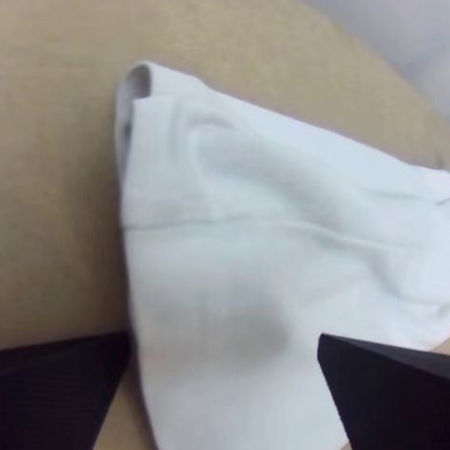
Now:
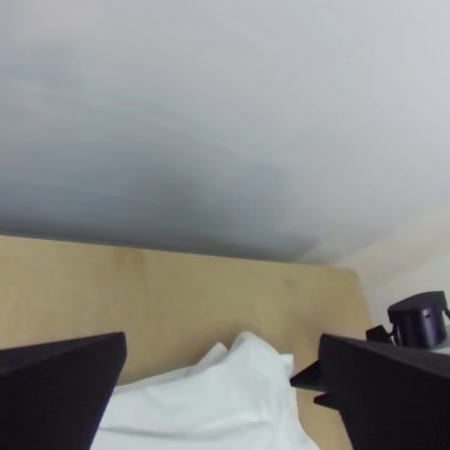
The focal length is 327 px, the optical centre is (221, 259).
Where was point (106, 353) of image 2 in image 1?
on the gripper
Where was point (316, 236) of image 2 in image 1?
[427, 89]
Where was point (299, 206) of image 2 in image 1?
[436, 50]
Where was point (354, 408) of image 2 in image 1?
on the gripper
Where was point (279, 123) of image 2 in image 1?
out of view
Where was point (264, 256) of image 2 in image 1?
hidden
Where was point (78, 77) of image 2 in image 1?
out of view
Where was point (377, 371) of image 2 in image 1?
on the gripper
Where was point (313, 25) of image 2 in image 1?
out of view
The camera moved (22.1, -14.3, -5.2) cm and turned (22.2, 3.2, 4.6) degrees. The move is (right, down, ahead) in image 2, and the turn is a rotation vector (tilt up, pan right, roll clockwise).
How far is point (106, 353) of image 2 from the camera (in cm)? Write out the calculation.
In image 1: it moves with the camera, so can't triangulate
Depth ~ 9.0 cm
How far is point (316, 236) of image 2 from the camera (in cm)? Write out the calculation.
In image 1: (427, 89)
Lens distortion: too large to triangulate
Depth ~ 86.3 cm
